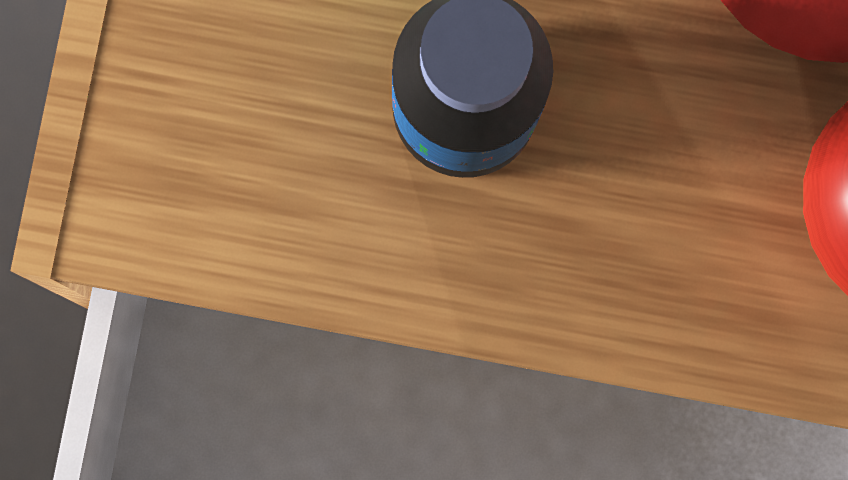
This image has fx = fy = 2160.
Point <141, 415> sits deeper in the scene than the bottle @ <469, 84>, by 19.4 cm.
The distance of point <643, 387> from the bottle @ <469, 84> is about 13.3 cm.
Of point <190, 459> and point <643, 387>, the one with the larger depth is point <190, 459>.
